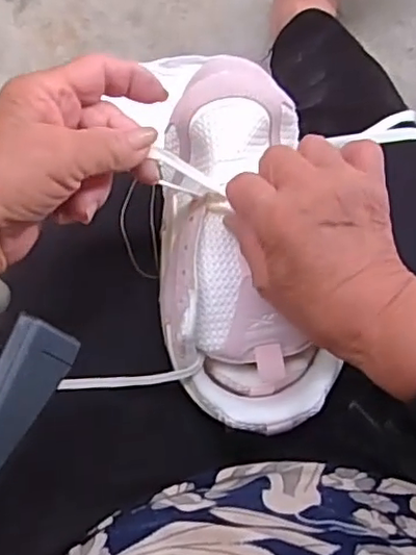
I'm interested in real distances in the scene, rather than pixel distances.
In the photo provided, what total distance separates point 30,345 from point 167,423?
5.63 inches

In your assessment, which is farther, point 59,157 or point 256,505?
point 256,505

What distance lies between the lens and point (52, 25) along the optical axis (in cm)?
80.5

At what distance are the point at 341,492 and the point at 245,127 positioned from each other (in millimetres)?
213

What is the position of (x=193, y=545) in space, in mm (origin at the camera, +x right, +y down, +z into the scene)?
(-6, 125, 308)

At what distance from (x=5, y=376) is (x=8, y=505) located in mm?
152

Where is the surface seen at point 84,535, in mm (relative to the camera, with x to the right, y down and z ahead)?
(-66, 138, 354)

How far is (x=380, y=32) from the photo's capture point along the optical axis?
0.769 m

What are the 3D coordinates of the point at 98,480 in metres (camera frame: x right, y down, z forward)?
(-0.060, 0.112, 0.361)

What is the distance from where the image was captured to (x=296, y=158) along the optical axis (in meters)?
0.325

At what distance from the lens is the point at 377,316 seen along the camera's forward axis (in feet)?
0.956

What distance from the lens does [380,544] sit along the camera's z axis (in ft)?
0.984

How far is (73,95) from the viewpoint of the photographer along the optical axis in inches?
11.85

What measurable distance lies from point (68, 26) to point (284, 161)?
591 mm

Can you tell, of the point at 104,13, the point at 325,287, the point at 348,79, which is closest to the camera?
the point at 325,287

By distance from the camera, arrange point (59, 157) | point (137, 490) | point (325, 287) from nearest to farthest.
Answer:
point (59, 157), point (325, 287), point (137, 490)

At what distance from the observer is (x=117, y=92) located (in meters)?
0.321

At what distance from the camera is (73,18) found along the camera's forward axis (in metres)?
0.803

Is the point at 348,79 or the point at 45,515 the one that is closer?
the point at 45,515

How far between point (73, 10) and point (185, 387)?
1.989 feet

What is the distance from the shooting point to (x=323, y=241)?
11.80 inches

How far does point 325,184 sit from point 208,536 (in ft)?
0.581

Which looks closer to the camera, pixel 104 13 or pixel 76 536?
pixel 76 536
